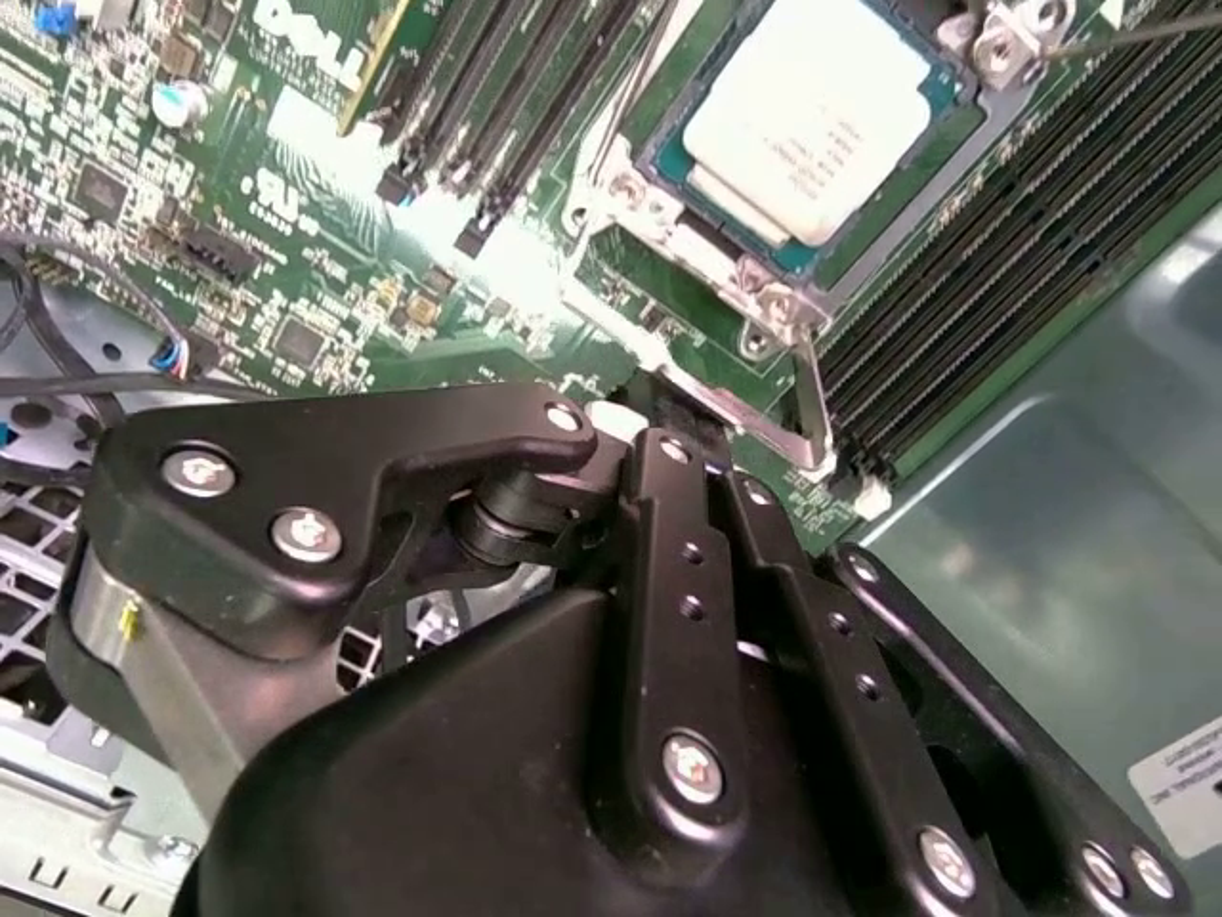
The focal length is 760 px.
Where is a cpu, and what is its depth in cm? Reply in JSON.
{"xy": [812, 119], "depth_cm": 16.5}
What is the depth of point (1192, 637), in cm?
13.3
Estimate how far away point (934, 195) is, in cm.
17.8
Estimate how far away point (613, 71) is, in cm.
16.8
